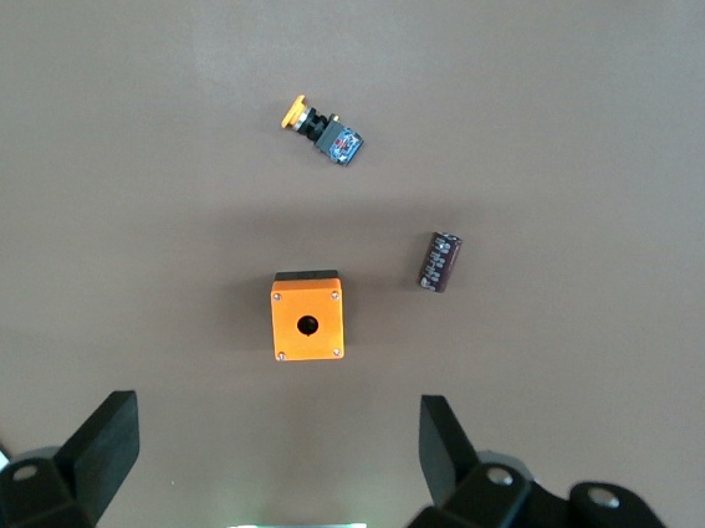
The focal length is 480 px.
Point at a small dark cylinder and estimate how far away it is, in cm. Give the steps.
Pixel: (439, 261)
Endpoints: (429, 290), (449, 234)
Size in pixels = sqrt((449 - 429)^2 + (290 - 234)^2) = 59 px
Actual size ≈ 6.5 cm
Depth = focal length * actual size / size in pixels = 480 * 6.5 / 59 = 52.9 cm
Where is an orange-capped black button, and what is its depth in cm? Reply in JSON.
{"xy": [322, 131], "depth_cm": 48.5}
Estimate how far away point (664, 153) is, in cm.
51.8
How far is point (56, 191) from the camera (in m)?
0.52
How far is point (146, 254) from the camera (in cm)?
54.1
